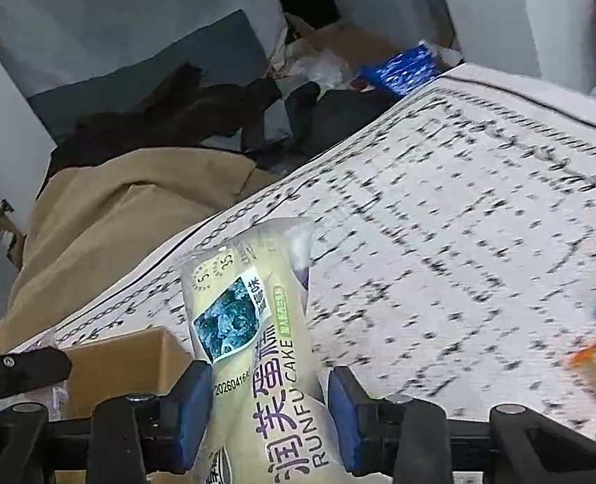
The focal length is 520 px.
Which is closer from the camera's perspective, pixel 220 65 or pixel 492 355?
pixel 492 355

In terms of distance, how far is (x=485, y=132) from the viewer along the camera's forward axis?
1.520 feet

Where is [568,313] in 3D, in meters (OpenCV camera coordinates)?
(0.176, 0.045, 0.300)

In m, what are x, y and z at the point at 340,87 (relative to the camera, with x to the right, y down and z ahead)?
(0.143, -0.507, 1.640)

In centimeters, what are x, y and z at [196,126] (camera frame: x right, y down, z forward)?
(-28.8, -33.4, 144.0)

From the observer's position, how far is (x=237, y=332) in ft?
0.465

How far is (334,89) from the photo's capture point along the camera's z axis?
158.2cm

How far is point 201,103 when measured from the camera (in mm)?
1470

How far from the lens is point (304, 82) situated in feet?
5.098

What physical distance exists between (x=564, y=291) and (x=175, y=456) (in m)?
0.302

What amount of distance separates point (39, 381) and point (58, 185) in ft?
3.167

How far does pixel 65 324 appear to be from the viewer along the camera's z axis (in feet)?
1.690

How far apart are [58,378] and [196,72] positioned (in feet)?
5.605

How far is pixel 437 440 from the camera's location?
7.9 cm

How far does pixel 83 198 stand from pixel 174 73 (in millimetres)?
978

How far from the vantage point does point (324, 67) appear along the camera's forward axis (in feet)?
5.601

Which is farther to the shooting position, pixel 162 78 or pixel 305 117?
pixel 162 78

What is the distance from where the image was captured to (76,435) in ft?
0.276

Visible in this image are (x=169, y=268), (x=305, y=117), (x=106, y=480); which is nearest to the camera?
(x=106, y=480)

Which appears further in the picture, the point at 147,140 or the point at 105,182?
the point at 147,140

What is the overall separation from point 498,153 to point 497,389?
0.235 m

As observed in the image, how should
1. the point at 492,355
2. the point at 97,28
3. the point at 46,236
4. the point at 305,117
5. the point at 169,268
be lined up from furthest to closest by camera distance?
the point at 97,28
the point at 305,117
the point at 46,236
the point at 169,268
the point at 492,355

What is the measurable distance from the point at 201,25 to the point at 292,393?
6.234 feet
